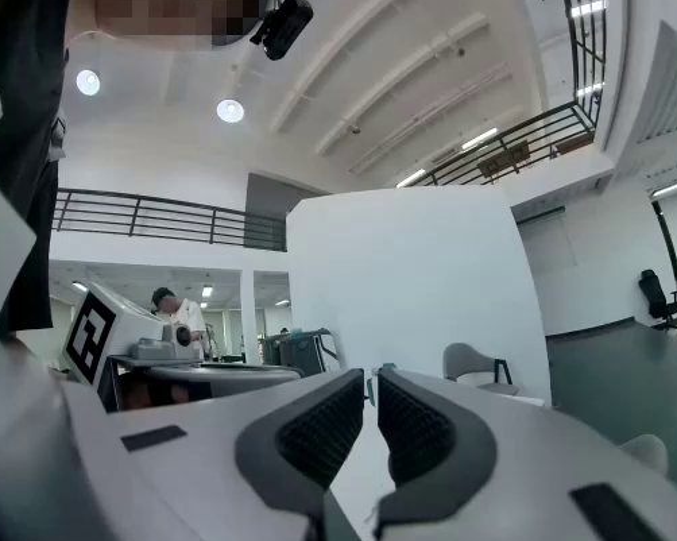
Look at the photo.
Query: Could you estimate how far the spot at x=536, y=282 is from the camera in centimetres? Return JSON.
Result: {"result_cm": 279}
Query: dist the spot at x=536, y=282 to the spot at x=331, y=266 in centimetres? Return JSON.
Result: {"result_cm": 388}
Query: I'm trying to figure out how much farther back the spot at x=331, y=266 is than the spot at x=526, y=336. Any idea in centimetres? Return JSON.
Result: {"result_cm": 194}
